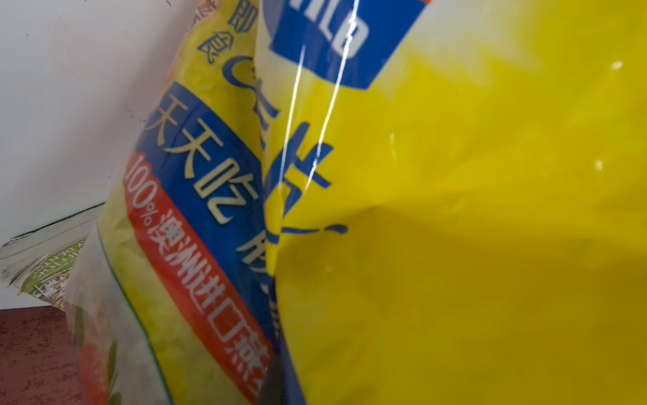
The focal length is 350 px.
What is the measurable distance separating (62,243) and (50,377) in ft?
0.965

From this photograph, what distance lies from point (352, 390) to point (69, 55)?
0.932ft

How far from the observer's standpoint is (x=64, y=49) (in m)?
0.230

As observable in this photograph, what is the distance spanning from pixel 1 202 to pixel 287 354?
1.218ft

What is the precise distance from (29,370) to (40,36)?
49.7 centimetres

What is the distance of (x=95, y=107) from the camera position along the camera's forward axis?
28.0 cm

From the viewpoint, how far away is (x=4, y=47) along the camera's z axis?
0.210m

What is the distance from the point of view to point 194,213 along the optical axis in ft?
0.347

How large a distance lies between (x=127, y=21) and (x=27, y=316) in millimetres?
520

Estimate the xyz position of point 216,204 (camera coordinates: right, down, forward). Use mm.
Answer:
(-33, 0, 105)

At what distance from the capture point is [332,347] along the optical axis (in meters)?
0.081

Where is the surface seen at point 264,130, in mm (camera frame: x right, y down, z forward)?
(-16, -19, 95)

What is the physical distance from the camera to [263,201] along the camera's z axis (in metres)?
0.103

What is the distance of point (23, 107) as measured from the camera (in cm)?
24.8

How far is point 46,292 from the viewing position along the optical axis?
0.396m

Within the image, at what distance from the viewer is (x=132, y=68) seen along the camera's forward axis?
0.886 ft

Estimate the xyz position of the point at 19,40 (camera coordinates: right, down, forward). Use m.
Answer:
(-0.202, -0.100, 0.211)
